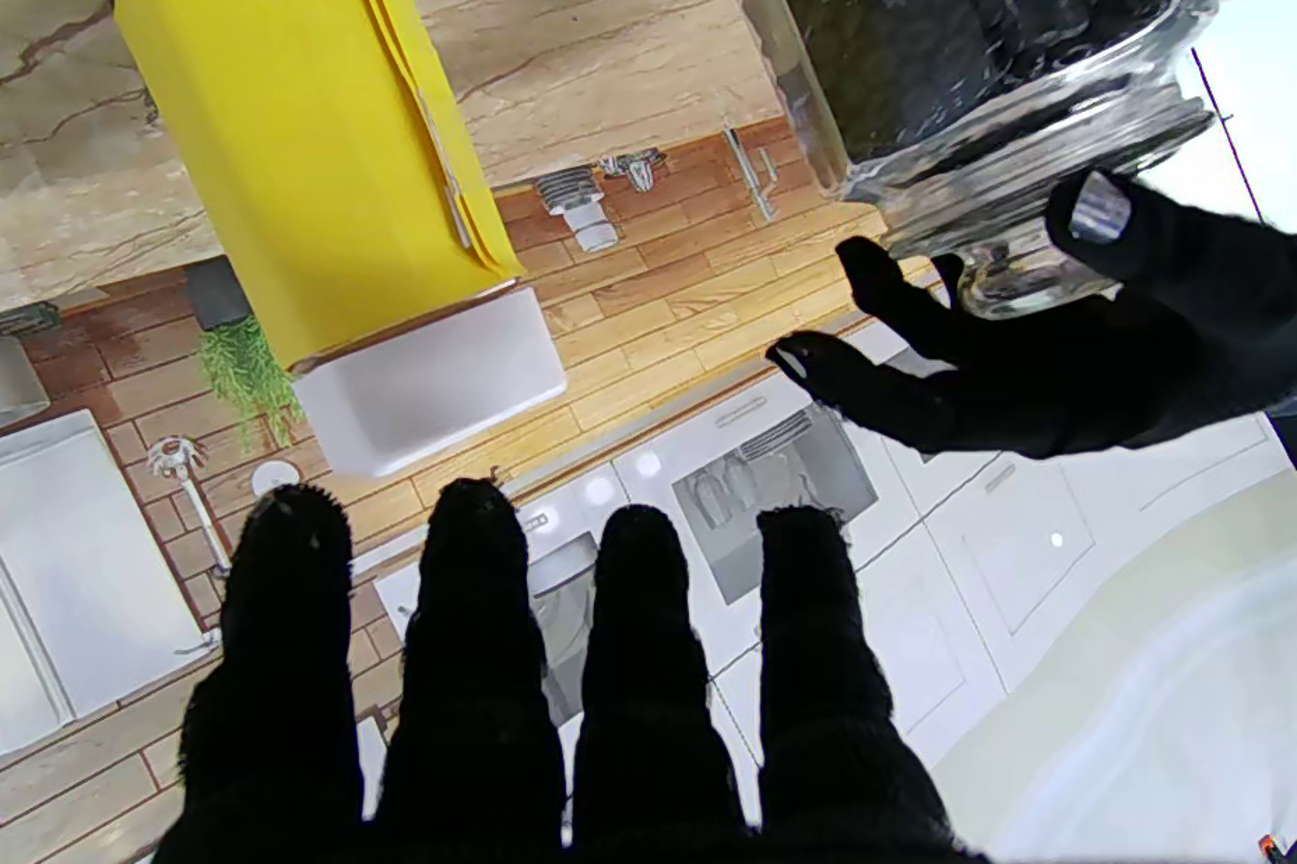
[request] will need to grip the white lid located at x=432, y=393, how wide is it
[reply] 0.031 m
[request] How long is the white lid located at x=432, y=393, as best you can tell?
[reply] 0.068 m
